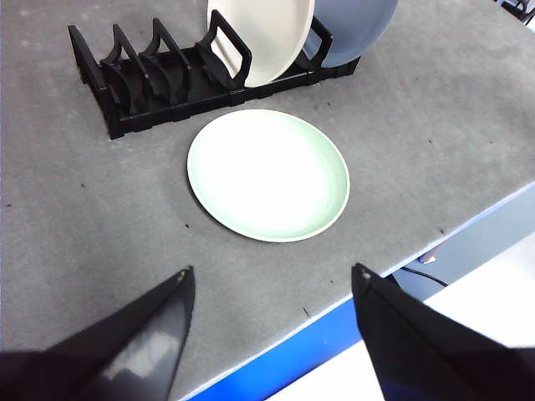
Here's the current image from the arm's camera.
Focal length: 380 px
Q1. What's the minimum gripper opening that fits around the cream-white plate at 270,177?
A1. roughly 19.9 cm

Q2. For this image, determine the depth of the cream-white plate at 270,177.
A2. roughly 47.9 cm

